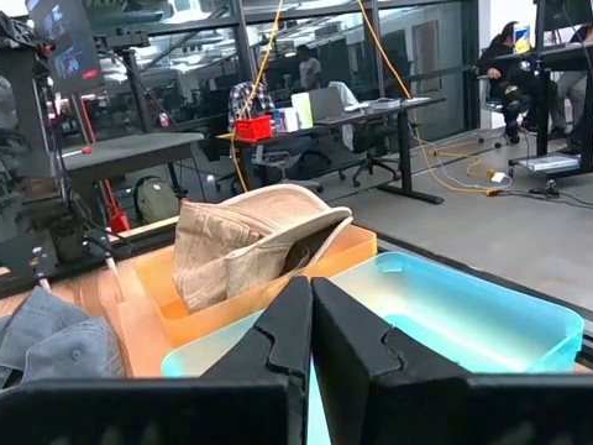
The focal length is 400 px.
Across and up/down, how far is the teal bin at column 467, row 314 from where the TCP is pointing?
159 mm to the right and 149 mm down, then it's aligned.
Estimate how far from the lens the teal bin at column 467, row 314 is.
Around 360 mm.
